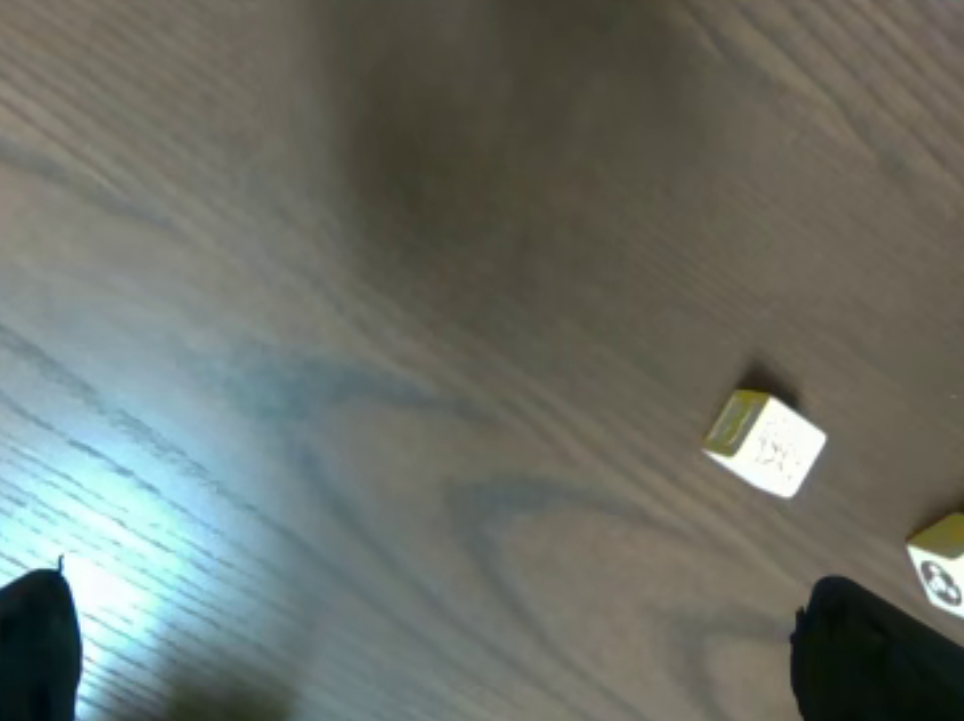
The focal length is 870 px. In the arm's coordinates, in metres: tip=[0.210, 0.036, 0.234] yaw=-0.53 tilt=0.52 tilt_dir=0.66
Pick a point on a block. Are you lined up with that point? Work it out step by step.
Block: pixel (962, 554)
Where the gripper would land: (305, 415)
Offset right in the picture ~ 0.270 m
Offset up in the picture ~ -0.057 m
Picture right, in the arm's axes = (cos(yaw), sin(yaw)) = (cos(-0.53), sin(-0.53)) = (0.863, -0.506)
Picture up, in the arm's axes = (-sin(yaw), cos(yaw)) = (0.506, 0.863)
Move = offset right * picture right + offset up * picture up = 0.270 * (0.863, -0.506) + (-0.057) * (0.506, 0.863) = (0.204, -0.186) m
New position = tip + move = (0.210, 0.036) + (0.204, -0.186) = (0.414, -0.150) m
Length of the move = sqrt(0.204**2 + (-0.186)**2) = 0.276 m
Lined up (within 0.02 m)? 0.276 >= 0.02, so no
